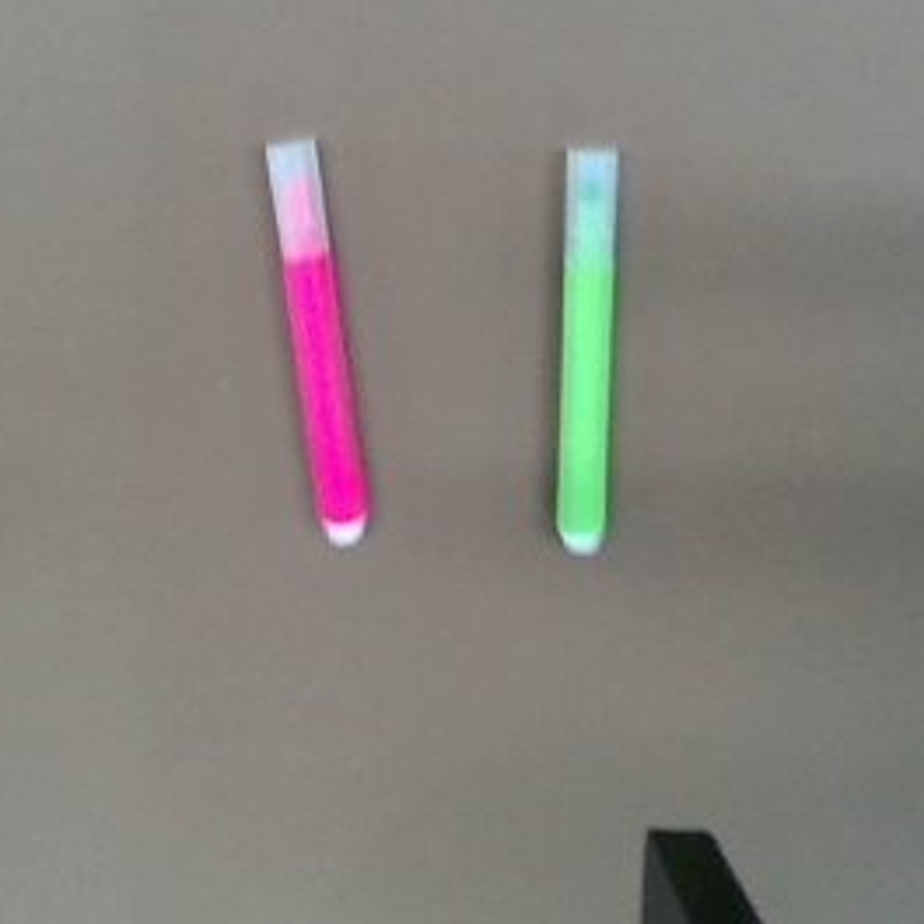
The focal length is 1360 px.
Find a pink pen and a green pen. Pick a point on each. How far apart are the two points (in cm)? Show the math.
Pink pen: pixel (295, 180), depth ≈ 41.8 cm
Green pen: pixel (593, 169), depth ≈ 41.6 cm
Offset across the image ≈ 9.1 cm
Depth offset = 41.8 - 41.6 = 0.2 cm
Total distance = √(offset across the image² + depth offset²) = √(9.1² + 0.2²) = 9.1 cm
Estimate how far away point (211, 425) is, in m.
0.448
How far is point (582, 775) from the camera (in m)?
0.485
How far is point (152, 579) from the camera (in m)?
0.465
